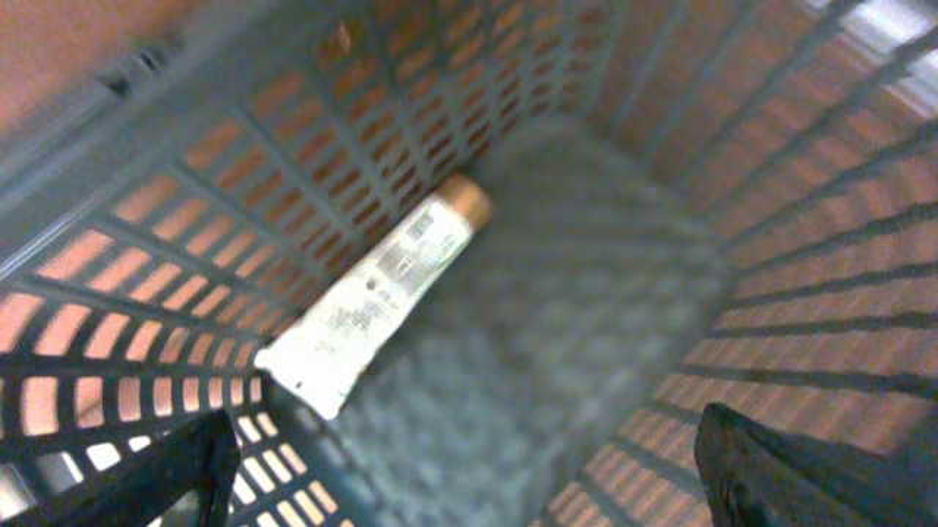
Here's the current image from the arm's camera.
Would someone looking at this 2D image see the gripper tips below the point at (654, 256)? Yes.
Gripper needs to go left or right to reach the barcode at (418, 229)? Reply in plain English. Left, that's it.
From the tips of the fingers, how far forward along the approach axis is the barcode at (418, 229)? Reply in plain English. 0.273 meters in the pointing direction.
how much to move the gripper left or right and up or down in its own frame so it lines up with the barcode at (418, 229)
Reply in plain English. Move the gripper 0.040 meters to the left and 0.065 meters down.
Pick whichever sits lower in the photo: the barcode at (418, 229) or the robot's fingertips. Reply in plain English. In the photo, the robot's fingertips appear lower than the barcode at (418, 229).
